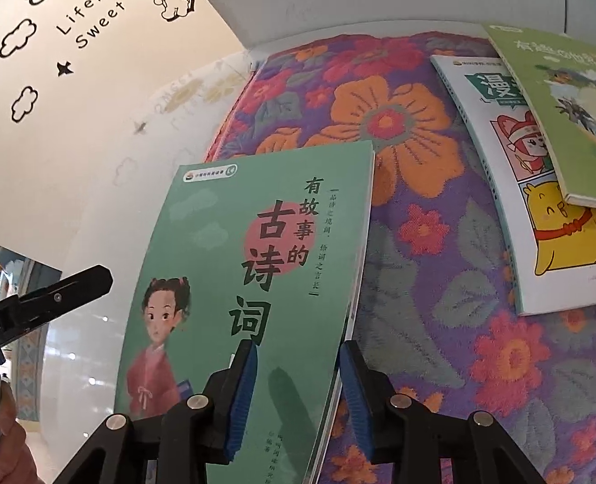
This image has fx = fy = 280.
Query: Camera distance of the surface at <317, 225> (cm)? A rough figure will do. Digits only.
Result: 15
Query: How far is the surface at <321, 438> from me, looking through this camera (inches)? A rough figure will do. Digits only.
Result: 4
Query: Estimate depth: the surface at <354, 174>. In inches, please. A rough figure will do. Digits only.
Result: 6
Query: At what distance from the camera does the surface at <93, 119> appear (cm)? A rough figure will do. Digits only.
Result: 97
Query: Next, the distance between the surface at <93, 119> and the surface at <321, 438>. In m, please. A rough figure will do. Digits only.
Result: 1.48
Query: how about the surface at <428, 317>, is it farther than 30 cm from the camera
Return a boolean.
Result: False
